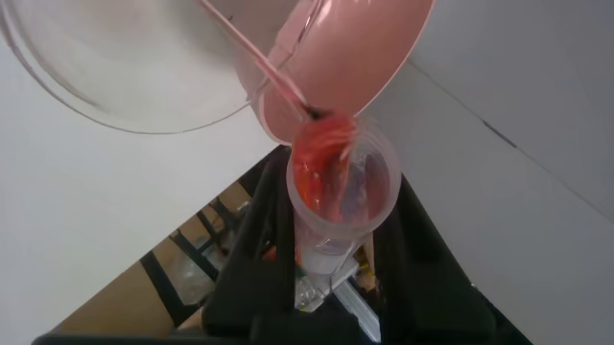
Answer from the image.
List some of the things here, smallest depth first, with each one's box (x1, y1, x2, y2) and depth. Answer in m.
1. clear glass bowl: [0, 0, 291, 133], 0.189 m
2. pink cup: [254, 0, 434, 144], 0.265 m

